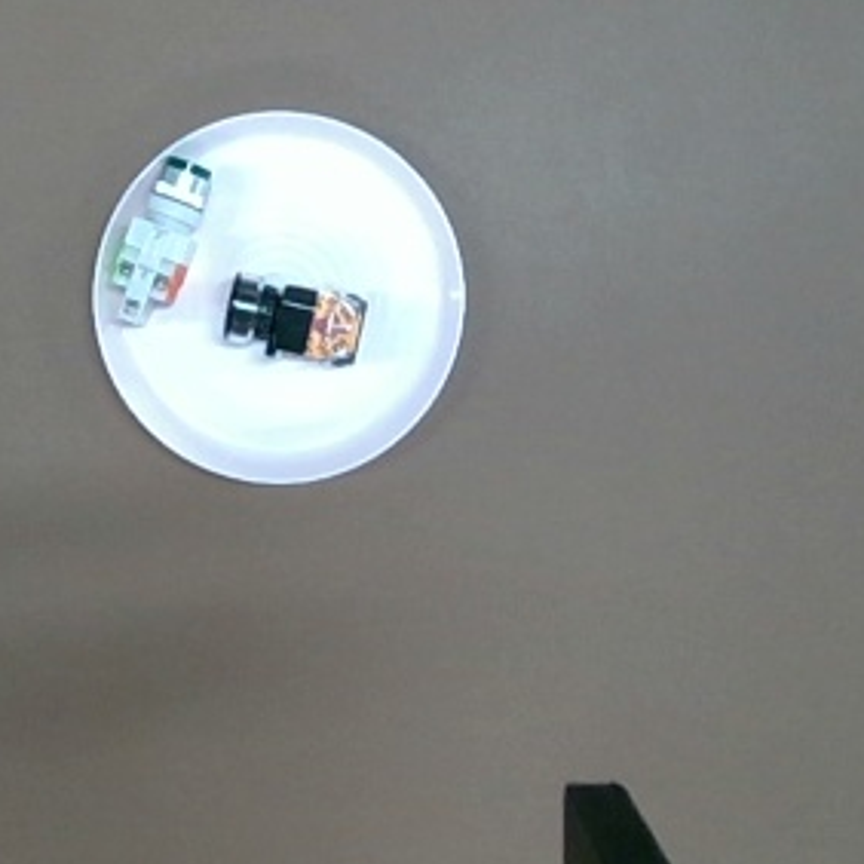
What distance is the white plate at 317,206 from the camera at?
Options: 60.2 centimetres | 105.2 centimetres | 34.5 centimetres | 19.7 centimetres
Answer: 60.2 centimetres
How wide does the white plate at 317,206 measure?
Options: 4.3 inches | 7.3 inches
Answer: 7.3 inches
